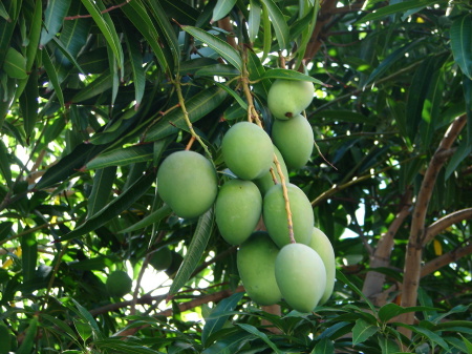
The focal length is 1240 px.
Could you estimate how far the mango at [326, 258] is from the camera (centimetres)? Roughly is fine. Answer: 171 centimetres.
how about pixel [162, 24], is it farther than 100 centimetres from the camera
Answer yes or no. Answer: Yes.
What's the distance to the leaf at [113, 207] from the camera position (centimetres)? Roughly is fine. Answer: 201 centimetres.
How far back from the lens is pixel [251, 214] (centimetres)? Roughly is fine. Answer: 168 centimetres.
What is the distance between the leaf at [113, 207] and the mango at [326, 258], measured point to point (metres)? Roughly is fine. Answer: 0.45 metres.
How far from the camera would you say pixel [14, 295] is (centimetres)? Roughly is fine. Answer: 296 centimetres.
